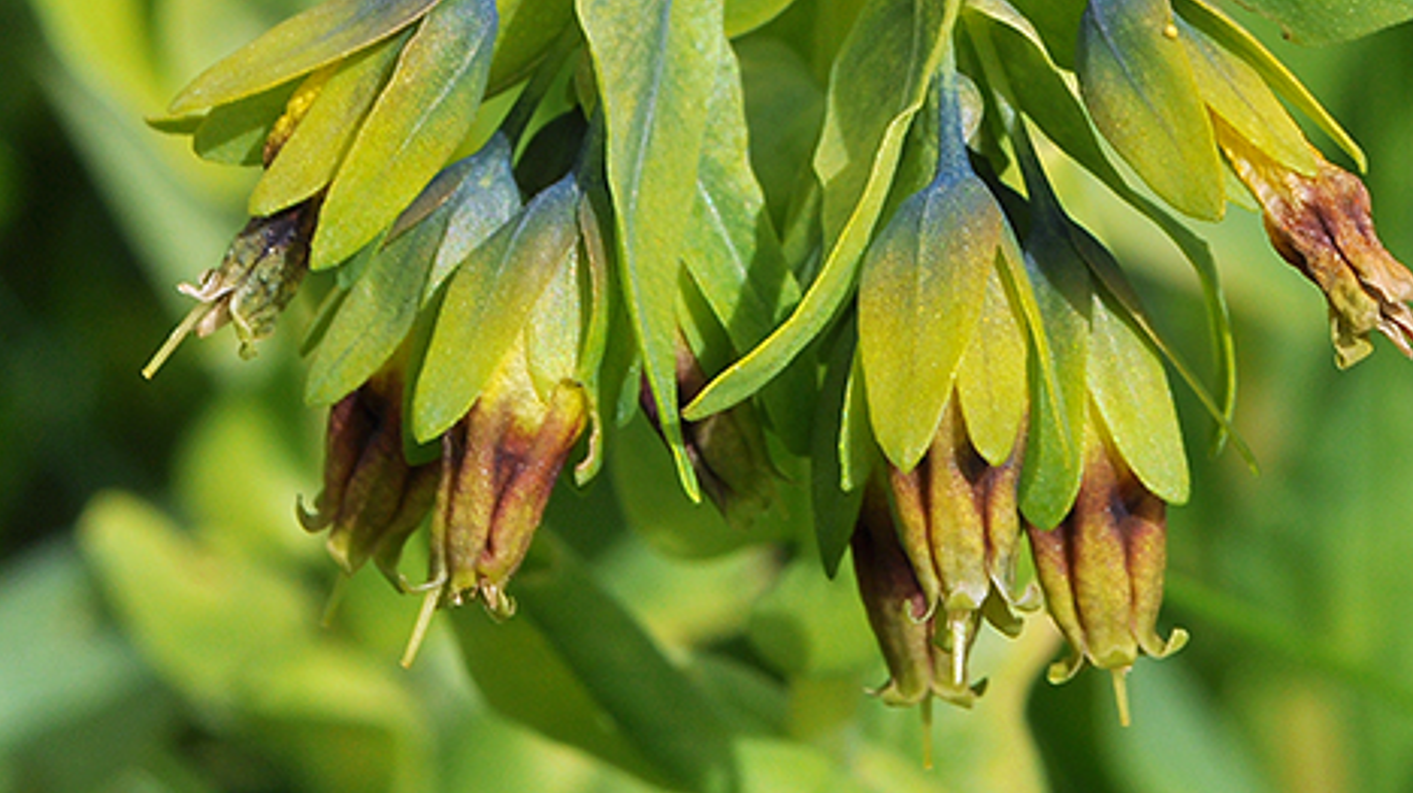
What would the tubular flower seen at [948, 398] measure tip to tip, in m? Digits only. 0.015
Compute the depth of the tubular flower seen at [948, 398] in camera coordinates. Measure in m. Digits only. 0.081
depth from camera for the brown flower tip seen at [960, 537]
Measure in m. Digits only. 0.082
